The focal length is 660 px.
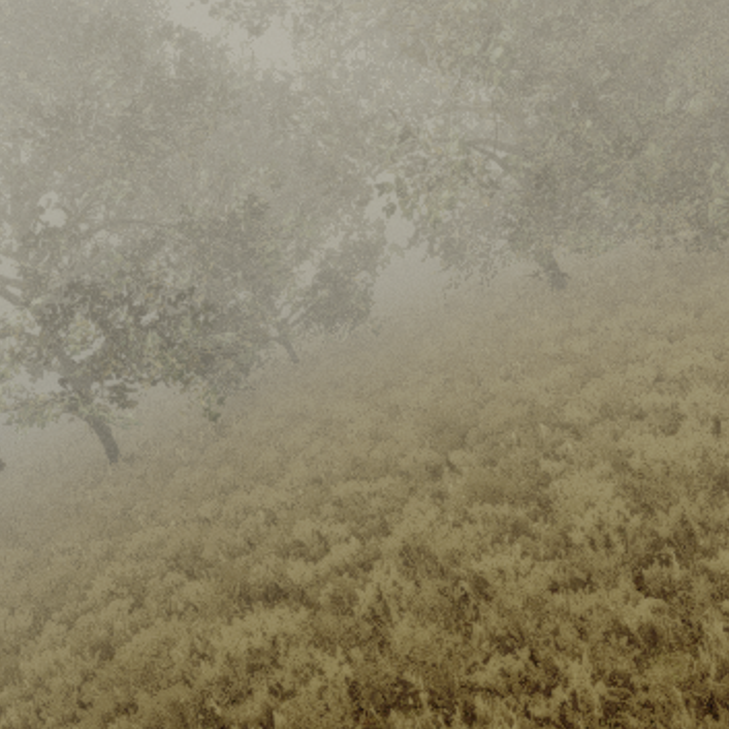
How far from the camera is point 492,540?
7581 millimetres

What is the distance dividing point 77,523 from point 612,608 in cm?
1174

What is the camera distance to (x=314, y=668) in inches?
241

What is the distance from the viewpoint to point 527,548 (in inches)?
287

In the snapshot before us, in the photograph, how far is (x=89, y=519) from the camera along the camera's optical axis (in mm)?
13108

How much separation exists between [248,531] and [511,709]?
20.9 feet

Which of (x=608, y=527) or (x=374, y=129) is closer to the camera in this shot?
(x=608, y=527)

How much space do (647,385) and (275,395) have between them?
477 inches

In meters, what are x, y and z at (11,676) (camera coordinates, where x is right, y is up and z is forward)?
(-4.48, -3.93, 8.29)

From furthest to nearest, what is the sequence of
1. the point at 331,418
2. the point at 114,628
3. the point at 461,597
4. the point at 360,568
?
the point at 331,418 → the point at 114,628 → the point at 360,568 → the point at 461,597

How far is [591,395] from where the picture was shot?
383 inches

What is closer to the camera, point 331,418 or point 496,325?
point 331,418

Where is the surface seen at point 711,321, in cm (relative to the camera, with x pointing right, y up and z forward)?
(575, 74, 1132)

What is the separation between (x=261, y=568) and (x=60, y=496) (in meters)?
10.8

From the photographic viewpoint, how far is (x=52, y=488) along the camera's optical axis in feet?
63.3

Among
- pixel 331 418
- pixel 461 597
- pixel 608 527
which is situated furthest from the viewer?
pixel 331 418

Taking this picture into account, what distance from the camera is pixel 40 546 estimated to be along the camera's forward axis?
1447 cm

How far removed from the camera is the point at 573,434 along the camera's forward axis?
31.9 feet

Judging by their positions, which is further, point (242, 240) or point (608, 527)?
point (242, 240)

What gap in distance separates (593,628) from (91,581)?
7.42 metres

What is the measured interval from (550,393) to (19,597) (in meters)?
9.62

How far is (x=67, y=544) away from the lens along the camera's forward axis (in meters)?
13.1

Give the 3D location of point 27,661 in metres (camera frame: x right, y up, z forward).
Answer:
(-4.30, -3.78, 8.36)
